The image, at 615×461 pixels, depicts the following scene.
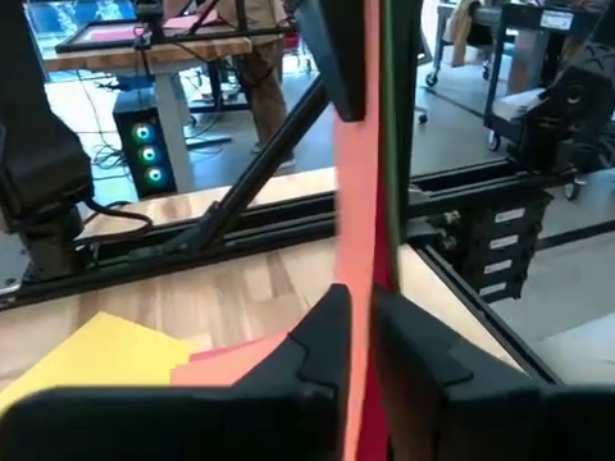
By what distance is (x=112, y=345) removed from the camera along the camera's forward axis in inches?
14.45

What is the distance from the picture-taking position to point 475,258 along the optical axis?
56.6cm

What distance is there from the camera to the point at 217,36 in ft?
5.809

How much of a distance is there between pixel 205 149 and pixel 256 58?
0.988 metres

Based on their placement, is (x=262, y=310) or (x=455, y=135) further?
(x=455, y=135)

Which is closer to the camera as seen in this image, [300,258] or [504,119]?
[300,258]

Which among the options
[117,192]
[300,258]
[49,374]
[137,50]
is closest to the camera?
[49,374]

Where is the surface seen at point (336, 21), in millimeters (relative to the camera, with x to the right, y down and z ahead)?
(8, -58, 114)

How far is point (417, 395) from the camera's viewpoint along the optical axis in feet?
0.220

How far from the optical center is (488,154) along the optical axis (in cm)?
256.3

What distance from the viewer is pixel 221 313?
0.396 meters

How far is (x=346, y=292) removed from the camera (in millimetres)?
98

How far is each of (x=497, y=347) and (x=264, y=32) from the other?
178.5cm

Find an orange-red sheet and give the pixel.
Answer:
[354, 231]

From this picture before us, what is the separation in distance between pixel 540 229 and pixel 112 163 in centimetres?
269.1

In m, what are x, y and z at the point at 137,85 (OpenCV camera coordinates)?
(-0.914, -0.786, 2.281)

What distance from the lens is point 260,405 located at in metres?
0.034

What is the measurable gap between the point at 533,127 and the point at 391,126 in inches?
20.25
